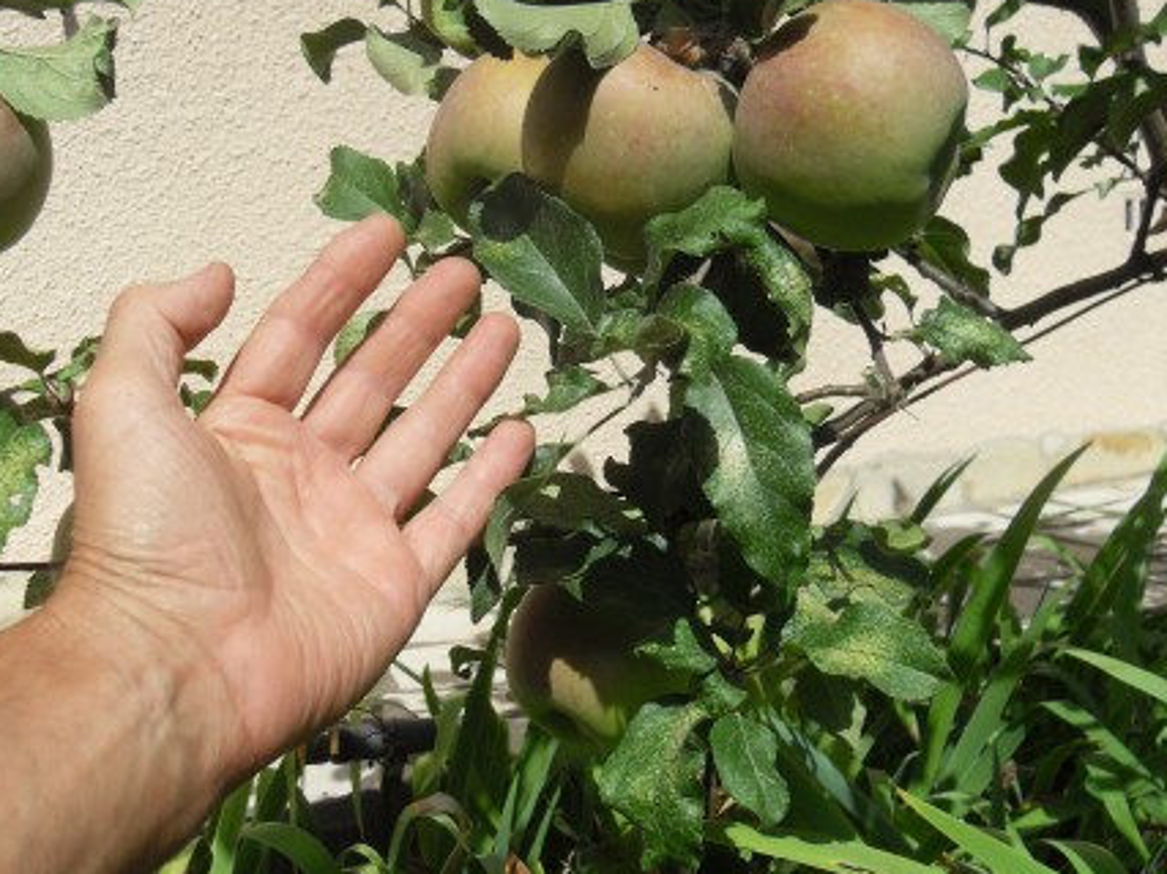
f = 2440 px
The small green fruit seen at x=583, y=667 is more remote from the camera than the green leaf seen at x=747, y=446 by 0.173 m.
Point x=110, y=561 is more remote from the camera than the cluster of apples seen at x=684, y=124 by 0.145 m.
Point x=342, y=514 is more remote from the camera than point x=788, y=121 by 0.291 m.
Seen from the camera, point x=244, y=637 lies at a depth of 1.040 m.
Between the cluster of apples seen at x=684, y=124 and the green leaf seen at x=747, y=446, the distance is 0.124 m.
